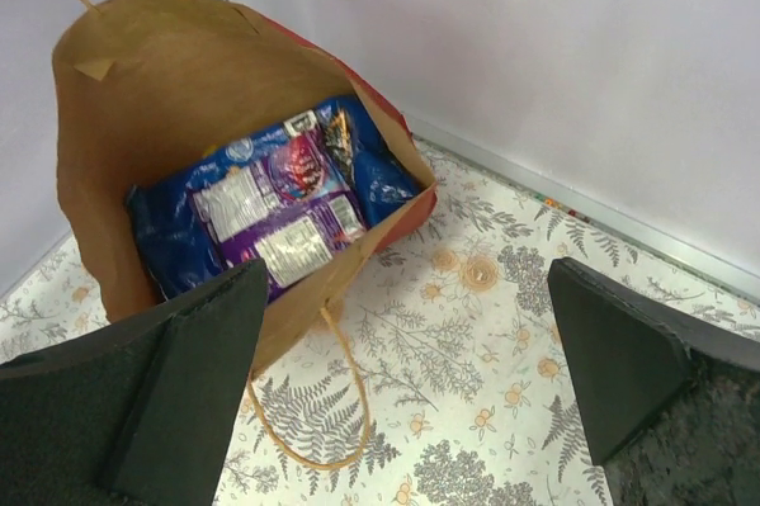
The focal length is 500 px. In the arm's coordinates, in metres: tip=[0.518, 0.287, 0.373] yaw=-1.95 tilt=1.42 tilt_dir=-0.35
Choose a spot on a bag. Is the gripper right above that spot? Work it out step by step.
Bag: pixel (170, 75)
Where the gripper would land: (481, 429)
Offset right in the picture ≈ -0.218 m
Offset up in the picture ≈ 0.235 m
Picture right, in the arm's axes = (cos(yaw), sin(yaw)) = (cos(-1.95), sin(-1.95)) = (-0.370, -0.929)
Picture up, in the arm's axes = (-sin(yaw), cos(yaw)) = (0.929, -0.370)
Move = offset right × picture right + offset up × picture up = -0.218 × (-0.370, -0.929) + 0.235 × (0.929, -0.370) = (0.299, 0.116) m
New position = tip + move = (0.518, 0.287) + (0.299, 0.116) = (0.817, 0.403) m
Distance to move = √(0.299² + 0.116²) = 0.321 m
Lined up (within 0.02 m)? 0.321 ≥ 0.02, so no
